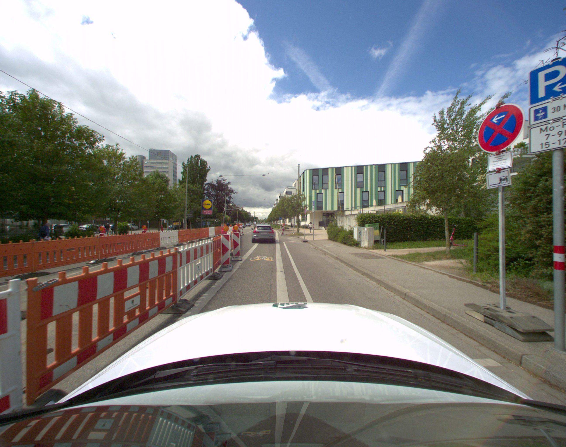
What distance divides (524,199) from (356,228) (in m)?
8.69

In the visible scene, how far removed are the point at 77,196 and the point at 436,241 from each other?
25.5 metres

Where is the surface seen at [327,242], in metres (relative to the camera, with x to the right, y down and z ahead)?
(3.01, 1.47, 15.92)

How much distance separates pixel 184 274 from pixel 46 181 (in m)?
17.2

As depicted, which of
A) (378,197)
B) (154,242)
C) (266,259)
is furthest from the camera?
(378,197)

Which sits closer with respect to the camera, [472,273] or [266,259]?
[472,273]

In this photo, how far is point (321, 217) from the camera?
43.6 metres

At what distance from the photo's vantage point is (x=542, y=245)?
3.98m

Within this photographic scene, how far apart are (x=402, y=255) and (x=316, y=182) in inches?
1264

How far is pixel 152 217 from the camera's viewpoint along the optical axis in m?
22.9

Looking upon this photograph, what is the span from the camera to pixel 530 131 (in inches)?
99.9

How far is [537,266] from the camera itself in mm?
4144

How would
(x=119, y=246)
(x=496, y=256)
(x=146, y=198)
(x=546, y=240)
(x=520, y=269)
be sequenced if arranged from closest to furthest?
(x=546, y=240), (x=520, y=269), (x=496, y=256), (x=119, y=246), (x=146, y=198)

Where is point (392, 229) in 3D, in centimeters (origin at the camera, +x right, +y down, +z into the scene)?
(637, 43, 1279)

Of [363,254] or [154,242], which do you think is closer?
[363,254]

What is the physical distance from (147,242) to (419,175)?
46.4 ft

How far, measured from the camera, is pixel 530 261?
13.9ft

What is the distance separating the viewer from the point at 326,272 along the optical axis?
6644mm

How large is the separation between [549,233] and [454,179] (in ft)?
16.1

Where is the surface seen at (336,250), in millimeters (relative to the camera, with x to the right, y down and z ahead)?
(2575, 1471, 11011)

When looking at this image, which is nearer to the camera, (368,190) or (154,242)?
(154,242)

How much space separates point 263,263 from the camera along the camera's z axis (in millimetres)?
8325

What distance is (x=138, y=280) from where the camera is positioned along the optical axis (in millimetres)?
2825
